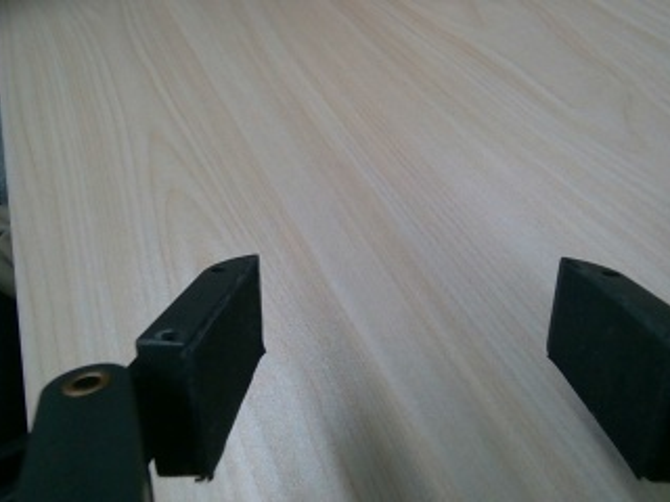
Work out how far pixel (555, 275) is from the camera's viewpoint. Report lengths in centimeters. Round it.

The depth of pixel (555, 275) is 14 centimeters.

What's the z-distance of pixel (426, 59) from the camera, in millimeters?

Pixel (426, 59) lies at roughly 214 millimeters from the camera.

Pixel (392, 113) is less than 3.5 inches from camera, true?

nope

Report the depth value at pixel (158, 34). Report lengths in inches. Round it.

The estimated depth of pixel (158, 34) from the camera is 11 inches.

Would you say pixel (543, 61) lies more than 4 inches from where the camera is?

yep

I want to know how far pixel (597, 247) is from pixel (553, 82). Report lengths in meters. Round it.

The 3D distance between pixel (597, 247) and pixel (553, 82) comes to 0.09 meters.

